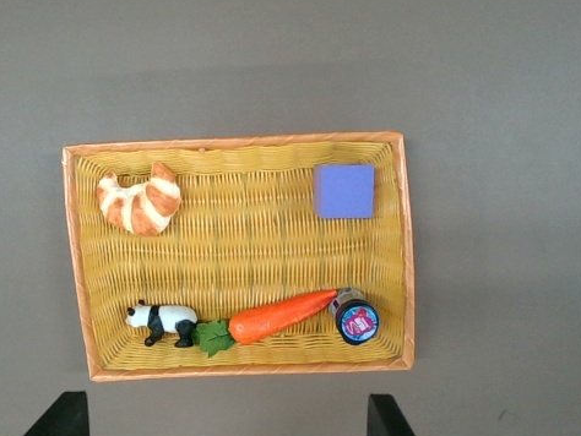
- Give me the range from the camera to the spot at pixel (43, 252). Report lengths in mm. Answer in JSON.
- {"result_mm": 596}
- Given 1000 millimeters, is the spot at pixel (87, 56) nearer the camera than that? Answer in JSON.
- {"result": true}
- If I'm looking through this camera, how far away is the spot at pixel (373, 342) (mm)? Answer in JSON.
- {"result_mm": 594}
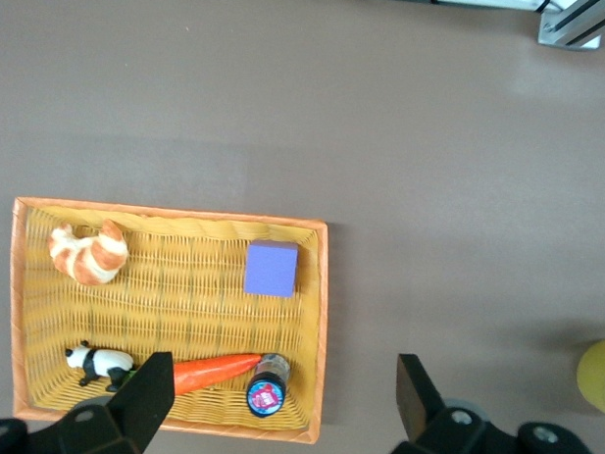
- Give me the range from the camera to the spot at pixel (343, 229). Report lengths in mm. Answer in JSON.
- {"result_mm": 526}
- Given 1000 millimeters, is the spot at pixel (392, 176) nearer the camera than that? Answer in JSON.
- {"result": true}
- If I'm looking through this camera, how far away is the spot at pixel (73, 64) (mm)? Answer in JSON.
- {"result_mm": 528}
